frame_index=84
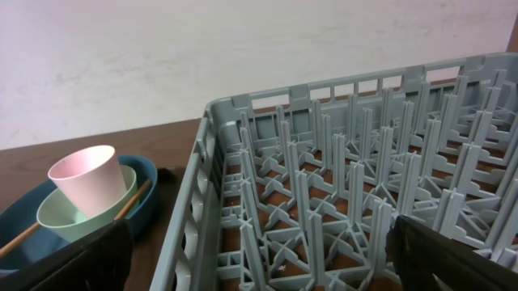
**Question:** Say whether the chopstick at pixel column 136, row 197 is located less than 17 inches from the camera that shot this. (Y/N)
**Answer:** Y

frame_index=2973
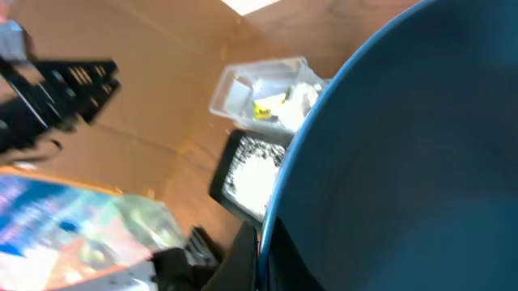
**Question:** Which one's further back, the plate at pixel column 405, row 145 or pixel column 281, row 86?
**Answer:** Comparing pixel column 281, row 86 and the plate at pixel column 405, row 145, the more distant object is pixel column 281, row 86.

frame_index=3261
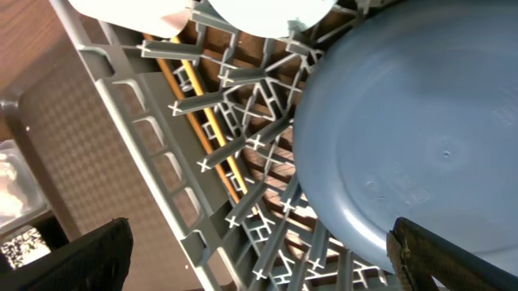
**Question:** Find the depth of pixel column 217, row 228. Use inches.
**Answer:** Looking through the camera, pixel column 217, row 228 is about 11.2 inches away.

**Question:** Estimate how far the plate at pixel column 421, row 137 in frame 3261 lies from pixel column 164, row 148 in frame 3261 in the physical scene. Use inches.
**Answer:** The real-world distance between pixel column 164, row 148 in frame 3261 and the plate at pixel column 421, row 137 in frame 3261 is approximately 8.4 inches.

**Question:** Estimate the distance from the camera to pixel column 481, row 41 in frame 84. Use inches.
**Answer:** Pixel column 481, row 41 in frame 84 lies at roughly 22.0 inches from the camera.

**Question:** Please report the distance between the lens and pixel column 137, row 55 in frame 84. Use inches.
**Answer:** From the lens, pixel column 137, row 55 in frame 84 is about 22.0 inches away.

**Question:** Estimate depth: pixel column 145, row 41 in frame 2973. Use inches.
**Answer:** The distance between the camera and pixel column 145, row 41 in frame 2973 comes out to 35.5 inches.

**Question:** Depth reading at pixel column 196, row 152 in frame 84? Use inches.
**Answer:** By my estimate, pixel column 196, row 152 in frame 84 is 11.7 inches from the camera.

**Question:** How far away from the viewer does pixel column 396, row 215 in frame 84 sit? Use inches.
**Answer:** The photo places pixel column 396, row 215 in frame 84 at a depth of 10.8 inches.

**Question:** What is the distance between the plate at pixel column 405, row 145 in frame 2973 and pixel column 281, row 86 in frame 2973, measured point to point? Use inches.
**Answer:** A straight line from the plate at pixel column 405, row 145 in frame 2973 to pixel column 281, row 86 in frame 2973 would be 21.1 inches long.

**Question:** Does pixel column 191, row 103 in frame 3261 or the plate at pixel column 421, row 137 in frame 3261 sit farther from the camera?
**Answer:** In terms of distance to the camera, between pixel column 191, row 103 in frame 3261 and the plate at pixel column 421, row 137 in frame 3261 the larger belongs to pixel column 191, row 103 in frame 3261.

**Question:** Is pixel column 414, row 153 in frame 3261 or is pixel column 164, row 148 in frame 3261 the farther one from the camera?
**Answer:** In terms of distance to the camera, between pixel column 414, row 153 in frame 3261 and pixel column 164, row 148 in frame 3261 the larger belongs to pixel column 164, row 148 in frame 3261.

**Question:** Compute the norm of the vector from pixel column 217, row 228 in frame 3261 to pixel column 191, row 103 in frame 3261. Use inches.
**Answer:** The distance separating pixel column 217, row 228 in frame 3261 and pixel column 191, row 103 in frame 3261 is roughly 5.5 inches.

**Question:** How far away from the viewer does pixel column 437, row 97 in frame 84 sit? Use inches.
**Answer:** The z-distance from the camera to pixel column 437, row 97 in frame 84 is 17.2 inches.

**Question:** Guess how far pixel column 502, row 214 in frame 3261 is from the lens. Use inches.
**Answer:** The depth of pixel column 502, row 214 in frame 3261 is 5.7 inches.

